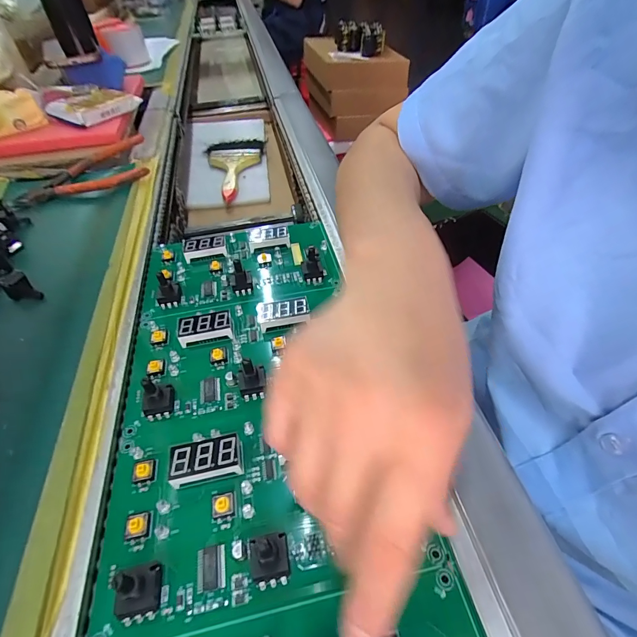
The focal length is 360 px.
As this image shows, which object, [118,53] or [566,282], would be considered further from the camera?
[118,53]

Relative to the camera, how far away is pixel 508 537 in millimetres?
171

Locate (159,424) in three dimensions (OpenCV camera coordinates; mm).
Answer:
(-99, 67, 227)

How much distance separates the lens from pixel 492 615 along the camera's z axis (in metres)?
0.155

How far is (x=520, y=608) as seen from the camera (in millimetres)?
153

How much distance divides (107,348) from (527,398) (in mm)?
283

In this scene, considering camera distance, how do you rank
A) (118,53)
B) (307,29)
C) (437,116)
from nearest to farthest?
(437,116) → (118,53) → (307,29)

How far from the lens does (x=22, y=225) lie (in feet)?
1.263

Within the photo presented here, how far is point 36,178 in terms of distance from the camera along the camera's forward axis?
0.449 metres

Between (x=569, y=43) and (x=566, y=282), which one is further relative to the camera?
(x=566, y=282)

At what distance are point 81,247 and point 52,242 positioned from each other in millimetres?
27

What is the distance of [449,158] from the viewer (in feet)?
0.812

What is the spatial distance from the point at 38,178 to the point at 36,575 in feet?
1.515

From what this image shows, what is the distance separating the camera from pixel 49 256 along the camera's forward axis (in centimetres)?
37.0

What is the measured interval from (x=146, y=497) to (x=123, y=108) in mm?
548

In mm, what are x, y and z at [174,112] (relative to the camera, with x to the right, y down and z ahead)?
(-254, -363, 640)

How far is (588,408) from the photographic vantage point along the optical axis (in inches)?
8.01

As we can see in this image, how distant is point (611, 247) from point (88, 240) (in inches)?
18.10

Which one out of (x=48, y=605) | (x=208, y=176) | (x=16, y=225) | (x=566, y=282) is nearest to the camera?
(x=48, y=605)

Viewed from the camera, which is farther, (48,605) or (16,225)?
(16,225)

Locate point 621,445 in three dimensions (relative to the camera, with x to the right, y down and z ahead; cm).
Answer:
(15.8, 6.6, 18.9)

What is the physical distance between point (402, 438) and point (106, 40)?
1160 millimetres

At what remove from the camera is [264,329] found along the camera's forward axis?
271 millimetres
